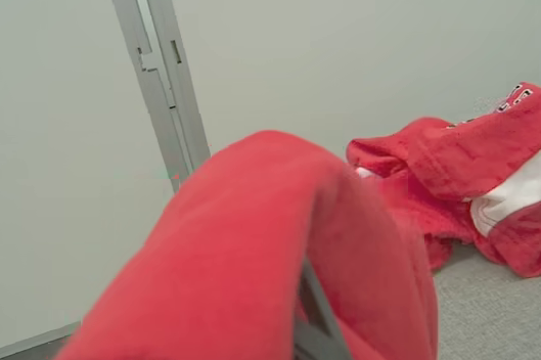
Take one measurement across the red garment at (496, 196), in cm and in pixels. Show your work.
True size ≈ 10.9 cm
Opposite edges: (471, 121), (524, 277)
Size in the image = √((524 - 471)² + (277 - 121)²) = 165 px
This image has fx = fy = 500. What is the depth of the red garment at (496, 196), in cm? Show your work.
Depth = focal length · true size / size in the image = 500 · 10.9 / 165 = 33.0 cm
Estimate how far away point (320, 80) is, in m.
0.84
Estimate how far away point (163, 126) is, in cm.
81.1
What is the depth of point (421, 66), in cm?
87.8
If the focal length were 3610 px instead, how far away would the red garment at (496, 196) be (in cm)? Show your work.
Depth = focal length · true size / size in the image = 3610 · 10.9 / 165 = 238.5 cm
